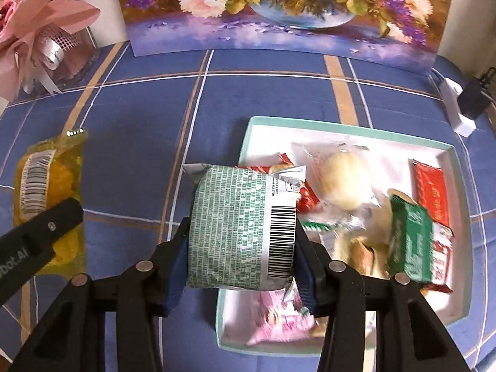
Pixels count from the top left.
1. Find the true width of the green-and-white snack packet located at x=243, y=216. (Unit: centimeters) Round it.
around 5 cm
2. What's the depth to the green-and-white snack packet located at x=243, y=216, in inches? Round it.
around 4 in
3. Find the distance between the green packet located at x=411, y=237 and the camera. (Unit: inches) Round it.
around 5 in
